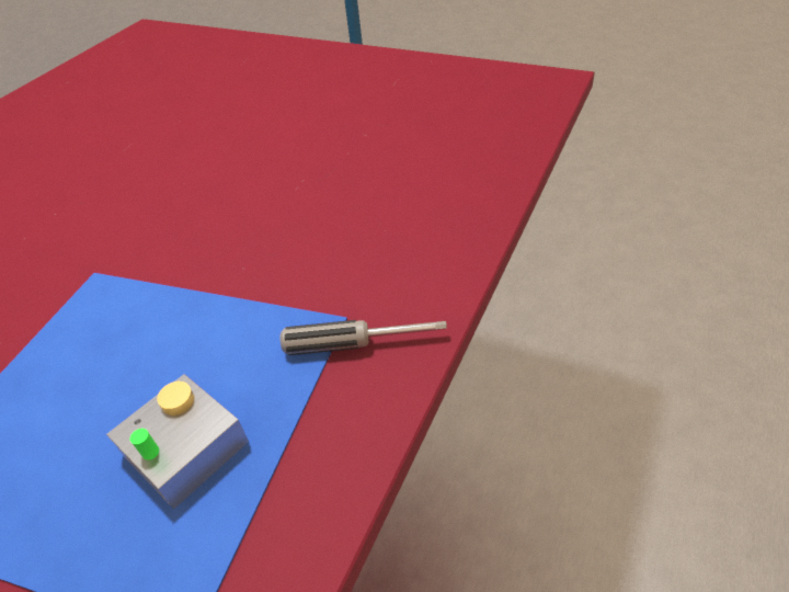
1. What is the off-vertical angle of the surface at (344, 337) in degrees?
Approx. 38 deg
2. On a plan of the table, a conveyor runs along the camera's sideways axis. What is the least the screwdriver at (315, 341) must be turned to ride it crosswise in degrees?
Approx. 89 deg
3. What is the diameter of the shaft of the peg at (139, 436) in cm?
Approx. 1.3 cm
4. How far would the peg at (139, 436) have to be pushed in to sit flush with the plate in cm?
Approx. 2.3 cm
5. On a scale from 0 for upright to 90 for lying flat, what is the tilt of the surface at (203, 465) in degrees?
Approx. 0 deg
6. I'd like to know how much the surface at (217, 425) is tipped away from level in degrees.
Approx. 0 deg
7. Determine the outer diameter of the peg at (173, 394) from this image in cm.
Approx. 2.7 cm
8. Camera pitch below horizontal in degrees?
Approx. 45 deg
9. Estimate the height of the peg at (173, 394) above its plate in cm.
Approx. 1.0 cm
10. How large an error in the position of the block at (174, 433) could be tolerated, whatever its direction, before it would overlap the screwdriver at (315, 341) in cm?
Approx. 7.7 cm
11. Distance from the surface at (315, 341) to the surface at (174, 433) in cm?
Approx. 14.0 cm
